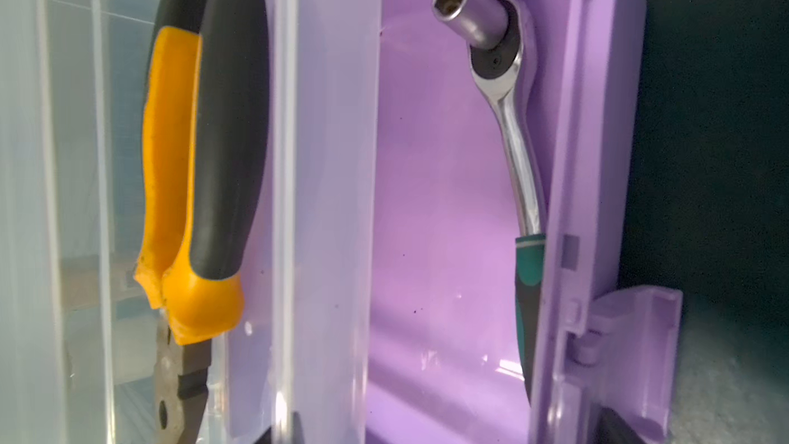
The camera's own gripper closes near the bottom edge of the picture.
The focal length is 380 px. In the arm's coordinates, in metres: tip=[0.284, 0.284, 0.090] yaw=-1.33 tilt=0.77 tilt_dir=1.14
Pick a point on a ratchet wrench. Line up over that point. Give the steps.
Ratchet wrench: pixel (509, 124)
Spot straight below the gripper: (521, 372)
Gap right in the image ~ -0.006 m
Gap up in the image ~ 0.084 m
Image right, in the arm's axes = (cos(yaw), sin(yaw)) = (cos(-1.33), sin(-1.33)) = (0.238, -0.971)
Image up, in the arm's axes = (-sin(yaw), cos(yaw)) = (0.971, 0.238)
Move = gap right * image right + gap up * image up = -0.006 * (0.238, -0.971) + 0.084 * (0.971, 0.238) = (0.080, 0.026) m
Target = tip + move = (0.284, 0.284) + (0.080, 0.026) = (0.364, 0.310) m
Length of the move = sqrt(0.080**2 + 0.026**2) = 0.084 m
Lined up already (within 0.02 m)? 0.084 >= 0.02, so no
